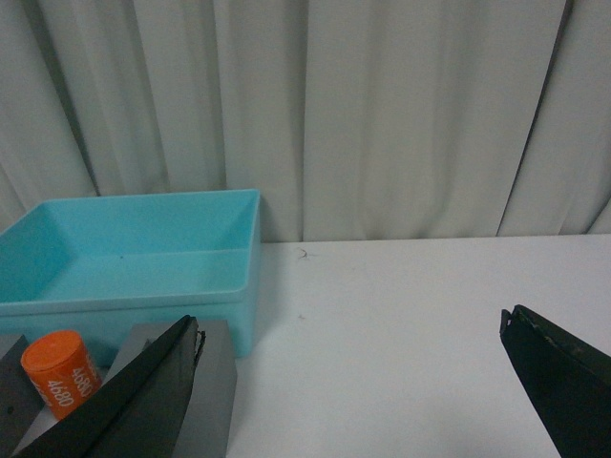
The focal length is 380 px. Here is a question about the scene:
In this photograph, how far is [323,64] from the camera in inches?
18.31

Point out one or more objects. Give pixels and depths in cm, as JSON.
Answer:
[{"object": "square-recess cube", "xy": [215, 382], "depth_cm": 30.0}, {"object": "orange cylinder", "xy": [59, 372], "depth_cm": 32.1}]

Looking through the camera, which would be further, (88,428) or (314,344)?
(314,344)

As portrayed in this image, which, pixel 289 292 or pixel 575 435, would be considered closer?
pixel 575 435

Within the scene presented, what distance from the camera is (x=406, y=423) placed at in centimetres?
35.8

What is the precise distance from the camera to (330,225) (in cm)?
61.2

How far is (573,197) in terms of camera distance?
585mm

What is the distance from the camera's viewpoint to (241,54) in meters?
0.46

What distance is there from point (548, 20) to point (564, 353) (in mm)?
509

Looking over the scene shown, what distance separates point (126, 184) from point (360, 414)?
1.466ft

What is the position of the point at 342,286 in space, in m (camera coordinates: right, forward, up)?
(0.050, 0.530, -0.074)

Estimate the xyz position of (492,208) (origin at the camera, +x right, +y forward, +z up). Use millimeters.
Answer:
(296, 603, 40)

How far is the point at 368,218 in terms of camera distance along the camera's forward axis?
613 millimetres

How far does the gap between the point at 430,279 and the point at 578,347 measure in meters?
0.48

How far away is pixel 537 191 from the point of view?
22.83 inches

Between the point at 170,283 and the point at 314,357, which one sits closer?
the point at 314,357

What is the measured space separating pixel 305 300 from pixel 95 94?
15.30 inches

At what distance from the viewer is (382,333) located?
1.501 feet
